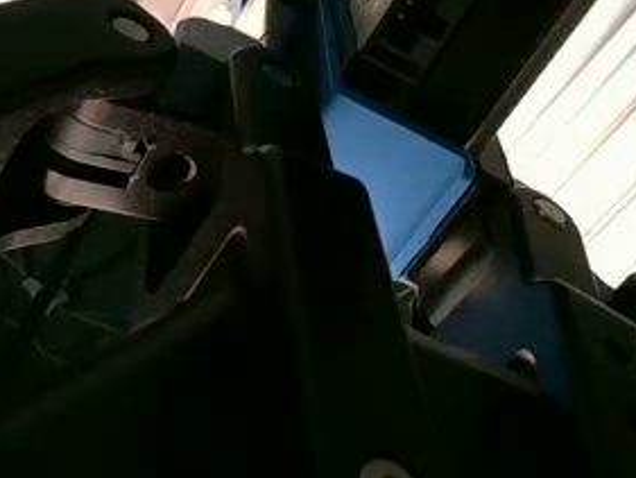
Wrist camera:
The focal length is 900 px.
(1) quick check: the spot at pixel (50, 48) or the spot at pixel (587, 218) closer to cam? Reply in plain English.
Solution: From the camera's viewpoint, the closer of the spot at pixel (50, 48) and the spot at pixel (587, 218) is the spot at pixel (50, 48).
(2) Compared with the spot at pixel (44, 465), is the spot at pixel (245, 180) closer to the camera? (yes/no)
Solution: no
(3) Of the two, the spot at pixel (392, 37) and the spot at pixel (41, 16), which one is farther back? Reply in plain English.
Solution: Of the spot at pixel (392, 37) and the spot at pixel (41, 16), the one with the larger depth is the spot at pixel (392, 37).
(4) Measure the spot at pixel (392, 37) to the spot at pixel (587, 218), straight line. Reply in plain English.
Solution: The segment joining the spot at pixel (392, 37) and the spot at pixel (587, 218) has a length of 0.45 metres.
(5) From the camera, how far is the spot at pixel (576, 121)? Reply in plain English.
Solution: From where the picture was taken, the spot at pixel (576, 121) is about 0.52 metres away.
